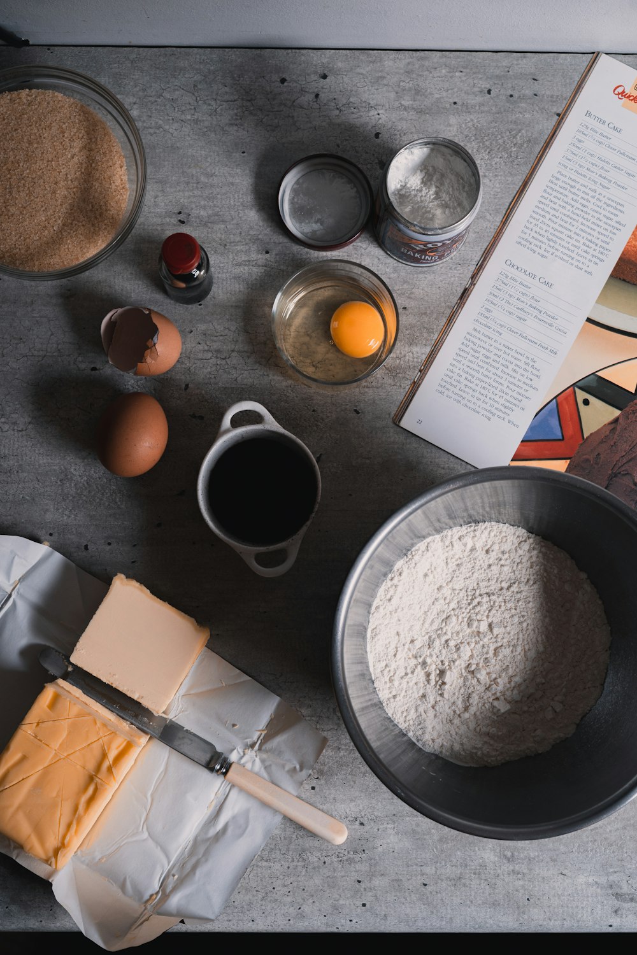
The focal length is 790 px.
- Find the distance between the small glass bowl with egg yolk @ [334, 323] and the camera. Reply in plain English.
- It's roughly 52.3 cm from the lens.
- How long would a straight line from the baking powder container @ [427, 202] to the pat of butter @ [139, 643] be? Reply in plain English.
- Estimated: 33.6 cm.
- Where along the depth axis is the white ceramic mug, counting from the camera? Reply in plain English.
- About 49.6 cm from the camera.
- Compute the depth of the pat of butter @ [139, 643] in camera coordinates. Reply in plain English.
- Somewhere near 49.8 cm.
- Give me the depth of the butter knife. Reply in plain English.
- The butter knife sits about 49.8 cm away.
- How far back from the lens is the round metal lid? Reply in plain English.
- 53.8 cm or so.
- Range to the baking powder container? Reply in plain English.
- The baking powder container sits about 50.7 cm away.
